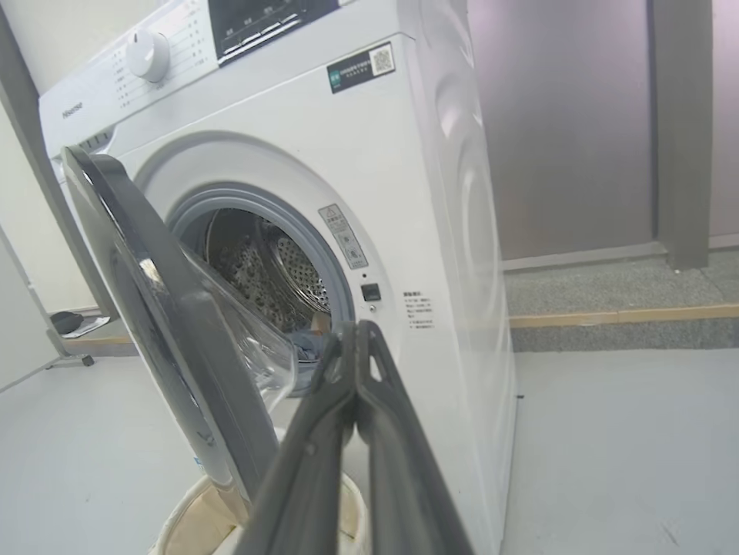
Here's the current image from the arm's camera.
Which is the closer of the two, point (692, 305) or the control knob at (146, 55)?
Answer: For point (692, 305) versus the control knob at (146, 55), closer to the camera is the control knob at (146, 55).
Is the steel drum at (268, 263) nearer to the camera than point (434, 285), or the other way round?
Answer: Weighing point (434, 285) against the steel drum at (268, 263) for camera distance, the nearer is point (434, 285).
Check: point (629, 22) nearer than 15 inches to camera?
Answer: no
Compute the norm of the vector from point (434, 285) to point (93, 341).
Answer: The Euclidean distance from point (434, 285) to point (93, 341) measures 75.8 inches.
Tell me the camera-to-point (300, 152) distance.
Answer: From the lens, point (300, 152) is about 16.0 inches away.
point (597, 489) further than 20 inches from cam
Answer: yes
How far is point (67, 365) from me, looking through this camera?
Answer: The z-distance from the camera to point (67, 365) is 71.9 inches.
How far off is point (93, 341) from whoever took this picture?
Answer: Along the camera's viewing axis, point (93, 341) is 68.1 inches out.
